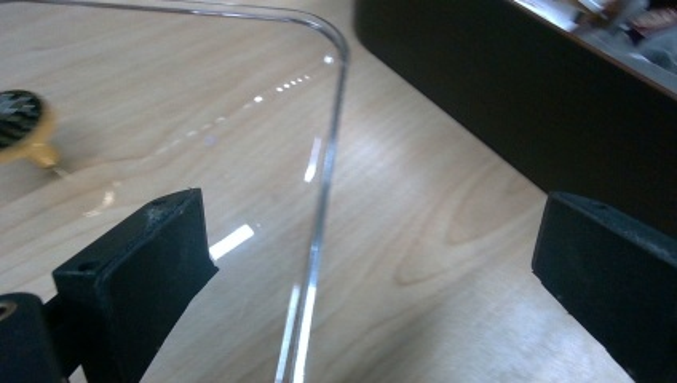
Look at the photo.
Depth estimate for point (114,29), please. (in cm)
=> Depth: 21.0 cm.
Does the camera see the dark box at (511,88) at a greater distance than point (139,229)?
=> Yep
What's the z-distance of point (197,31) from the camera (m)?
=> About 0.209 m from the camera.
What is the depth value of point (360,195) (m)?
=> Looks like 0.154 m.
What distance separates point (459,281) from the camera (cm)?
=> That's 13.6 cm.
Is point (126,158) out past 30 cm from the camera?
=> Nope
